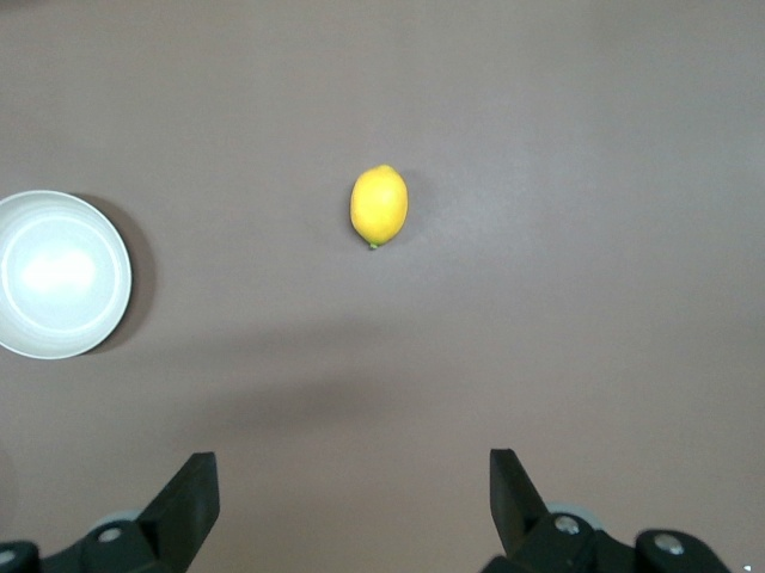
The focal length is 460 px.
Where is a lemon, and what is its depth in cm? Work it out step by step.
Location: (378, 197)
Endpoints: (378, 166), (378, 246)
Apparent span = 246 - 166 = 80 px
Physical span ≈ 8.9 cm
Distance from the camera = focal length × physical span / apparent span = 460 × 8.9 / 80 = 51.2 cm
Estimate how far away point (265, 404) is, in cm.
56.6
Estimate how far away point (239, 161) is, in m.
0.55
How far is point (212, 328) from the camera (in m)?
0.56
